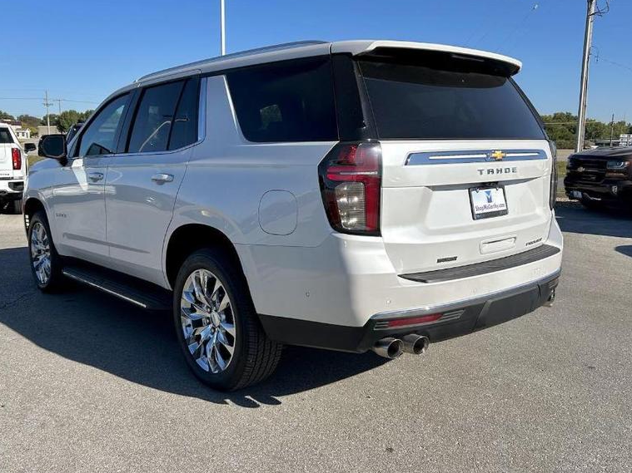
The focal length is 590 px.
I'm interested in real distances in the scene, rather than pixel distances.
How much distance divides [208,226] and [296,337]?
34.8 inches

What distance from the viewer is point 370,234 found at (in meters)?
2.85

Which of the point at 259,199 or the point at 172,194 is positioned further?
the point at 172,194

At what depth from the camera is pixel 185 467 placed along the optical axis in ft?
9.27

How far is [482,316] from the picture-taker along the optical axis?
3.17 meters

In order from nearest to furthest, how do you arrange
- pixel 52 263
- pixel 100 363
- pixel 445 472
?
1. pixel 445 472
2. pixel 100 363
3. pixel 52 263

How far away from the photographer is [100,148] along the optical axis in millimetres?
4929

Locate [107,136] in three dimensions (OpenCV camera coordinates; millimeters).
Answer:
(-1735, -833, 4869)

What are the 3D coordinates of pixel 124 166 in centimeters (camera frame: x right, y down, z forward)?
(-144, -53, 440)

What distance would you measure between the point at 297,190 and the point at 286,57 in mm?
858

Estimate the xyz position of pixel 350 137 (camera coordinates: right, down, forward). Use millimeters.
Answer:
(168, -479, 2872)

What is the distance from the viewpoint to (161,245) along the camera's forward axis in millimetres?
3966

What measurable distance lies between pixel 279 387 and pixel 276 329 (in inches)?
27.8

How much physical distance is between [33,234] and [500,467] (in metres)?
5.08

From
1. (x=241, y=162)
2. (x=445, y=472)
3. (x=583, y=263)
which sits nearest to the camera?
(x=445, y=472)

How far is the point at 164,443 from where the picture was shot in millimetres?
3038

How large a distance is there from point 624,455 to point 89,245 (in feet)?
13.3

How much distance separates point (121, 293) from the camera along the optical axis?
4308 mm

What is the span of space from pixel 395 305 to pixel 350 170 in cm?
68

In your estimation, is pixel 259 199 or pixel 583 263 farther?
pixel 583 263

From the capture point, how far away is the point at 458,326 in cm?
309

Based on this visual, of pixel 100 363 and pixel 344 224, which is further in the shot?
pixel 100 363

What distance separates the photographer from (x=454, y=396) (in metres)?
3.62
